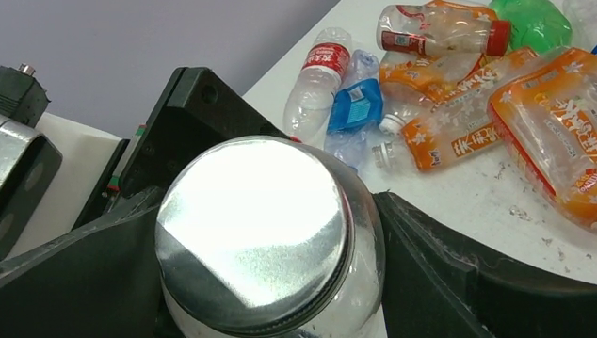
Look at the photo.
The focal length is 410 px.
The distance from the camera to the point at x=530, y=18 comes out to 47 cm.
The depth of the point at x=525, y=269 is 8 cm.
The distance from the camera to the point at x=282, y=18 comes out to 73 cm.
When the point at x=82, y=249 and the point at x=323, y=185 are compared by distance to the camera, the closer is the point at x=82, y=249.
The depth of the point at x=345, y=272 is 10 cm.
Measured from the camera, the point at x=243, y=161 is 12 cm away.
The Euclidean distance from the point at x=243, y=161 to the point at x=82, y=249 measures 5 cm.
The point at x=345, y=272 and the point at x=530, y=18 are 49 cm apart.
